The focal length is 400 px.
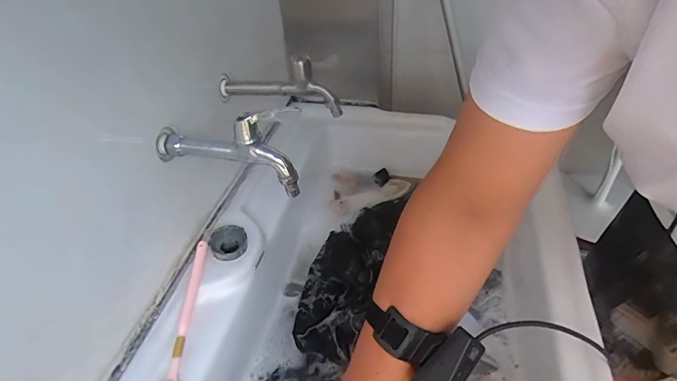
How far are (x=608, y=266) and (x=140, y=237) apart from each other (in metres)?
0.785

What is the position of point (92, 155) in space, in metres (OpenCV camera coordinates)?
(-0.363, -0.051, 0.584)

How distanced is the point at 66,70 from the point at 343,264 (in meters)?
0.442

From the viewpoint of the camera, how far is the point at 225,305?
0.509 metres

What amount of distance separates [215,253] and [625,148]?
0.451m

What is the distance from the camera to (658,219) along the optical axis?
52.4cm

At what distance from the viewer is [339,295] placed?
24.28 inches

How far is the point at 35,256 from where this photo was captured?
61.5 cm

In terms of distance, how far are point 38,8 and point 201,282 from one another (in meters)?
0.329

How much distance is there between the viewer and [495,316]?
0.578 m

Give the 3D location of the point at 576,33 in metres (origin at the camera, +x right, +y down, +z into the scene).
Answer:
(0.149, -0.099, 0.252)

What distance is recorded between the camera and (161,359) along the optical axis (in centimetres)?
45.4

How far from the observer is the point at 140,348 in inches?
17.59

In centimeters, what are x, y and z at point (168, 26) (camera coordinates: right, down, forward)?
(-19.1, -18.3, 44.4)

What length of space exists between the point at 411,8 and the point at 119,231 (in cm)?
76.9

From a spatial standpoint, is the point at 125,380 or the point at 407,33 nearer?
the point at 125,380

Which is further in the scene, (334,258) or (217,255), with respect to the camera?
(334,258)

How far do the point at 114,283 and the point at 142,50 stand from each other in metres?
0.465

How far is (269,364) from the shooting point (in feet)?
1.818

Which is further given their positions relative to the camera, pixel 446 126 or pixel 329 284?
pixel 446 126

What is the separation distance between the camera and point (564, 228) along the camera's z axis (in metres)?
0.532

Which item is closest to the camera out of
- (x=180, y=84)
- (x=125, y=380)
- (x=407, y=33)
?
(x=125, y=380)

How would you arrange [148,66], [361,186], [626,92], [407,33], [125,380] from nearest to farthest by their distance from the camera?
[626,92] < [125,380] < [148,66] < [361,186] < [407,33]
